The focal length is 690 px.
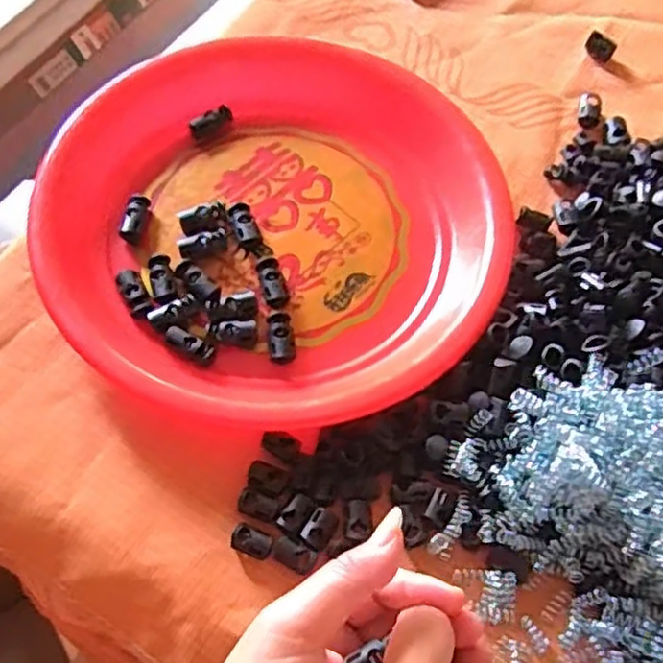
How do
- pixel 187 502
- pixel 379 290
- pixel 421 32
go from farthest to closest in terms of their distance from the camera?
1. pixel 421 32
2. pixel 379 290
3. pixel 187 502

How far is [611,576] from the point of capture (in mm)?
312

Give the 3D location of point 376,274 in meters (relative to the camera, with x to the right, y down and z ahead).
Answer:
(0.024, -0.029, 0.406)

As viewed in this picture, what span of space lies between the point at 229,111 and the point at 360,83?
0.082 metres

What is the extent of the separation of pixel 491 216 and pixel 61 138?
24.9 cm

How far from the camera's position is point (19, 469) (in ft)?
1.098

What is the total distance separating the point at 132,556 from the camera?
1.033 feet

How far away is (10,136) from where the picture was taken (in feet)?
1.922

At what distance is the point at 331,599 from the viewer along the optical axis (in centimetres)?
23.6

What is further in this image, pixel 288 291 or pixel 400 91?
pixel 400 91

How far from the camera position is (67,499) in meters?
0.327

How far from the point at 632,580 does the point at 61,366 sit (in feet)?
0.998

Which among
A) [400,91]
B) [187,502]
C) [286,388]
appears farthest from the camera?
[400,91]

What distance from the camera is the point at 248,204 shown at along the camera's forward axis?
0.422m

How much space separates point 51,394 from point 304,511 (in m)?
0.150

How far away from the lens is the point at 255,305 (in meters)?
0.382

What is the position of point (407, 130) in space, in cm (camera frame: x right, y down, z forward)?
(4.4, -11.7, 44.9)

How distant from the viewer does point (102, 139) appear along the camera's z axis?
425 millimetres

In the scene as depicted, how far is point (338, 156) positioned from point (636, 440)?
9.65 inches

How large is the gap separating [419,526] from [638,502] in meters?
0.097

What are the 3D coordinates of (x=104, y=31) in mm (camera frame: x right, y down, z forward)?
(-198, -250, 639)

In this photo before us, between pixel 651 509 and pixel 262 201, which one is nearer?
pixel 651 509
